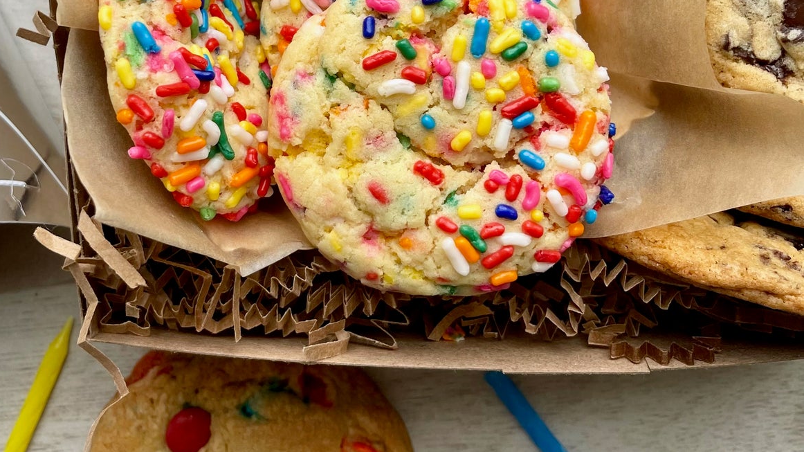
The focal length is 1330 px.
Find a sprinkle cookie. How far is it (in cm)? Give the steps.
Pixel: (441, 131)
Edges: (270, 116), (612, 149)
Apparent size = √((612 − 270)² + (149 − 116)²) = 344 px
True size ≈ 6.9 cm
Distance from the camera = focal length × true size / apparent size = 1330 × 6.9 / 344 = 26.7 cm
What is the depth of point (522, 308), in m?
0.291
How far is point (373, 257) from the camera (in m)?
0.268
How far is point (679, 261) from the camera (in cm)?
27.2
